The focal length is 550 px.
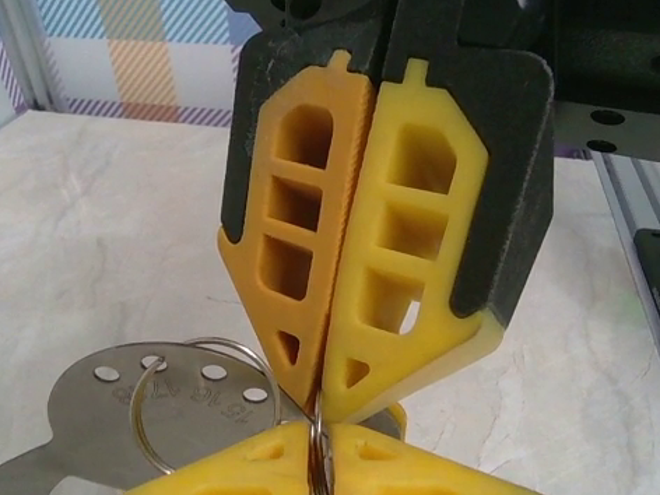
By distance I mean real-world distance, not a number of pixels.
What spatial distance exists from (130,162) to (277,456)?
58.0 cm

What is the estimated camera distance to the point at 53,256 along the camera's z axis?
473 millimetres

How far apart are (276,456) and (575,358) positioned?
0.356m

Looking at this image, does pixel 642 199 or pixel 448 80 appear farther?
pixel 642 199

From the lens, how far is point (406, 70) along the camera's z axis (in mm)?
85

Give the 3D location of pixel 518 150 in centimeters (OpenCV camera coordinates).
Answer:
(2.7, -1.4, 7.8)

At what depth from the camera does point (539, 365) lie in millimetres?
380

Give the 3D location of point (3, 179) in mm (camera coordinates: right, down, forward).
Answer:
(-351, -73, 577)

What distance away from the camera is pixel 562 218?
52.0 centimetres

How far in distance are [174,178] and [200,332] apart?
0.233 m

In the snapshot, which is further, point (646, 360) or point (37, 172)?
point (37, 172)

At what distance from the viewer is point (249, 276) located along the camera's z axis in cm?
10.2

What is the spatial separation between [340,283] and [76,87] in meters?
0.813

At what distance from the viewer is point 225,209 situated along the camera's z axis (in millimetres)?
104

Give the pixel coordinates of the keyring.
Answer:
(209, 343)

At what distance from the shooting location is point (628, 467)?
0.319 m

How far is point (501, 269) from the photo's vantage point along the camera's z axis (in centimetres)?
8.1

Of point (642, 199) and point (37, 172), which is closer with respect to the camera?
point (642, 199)
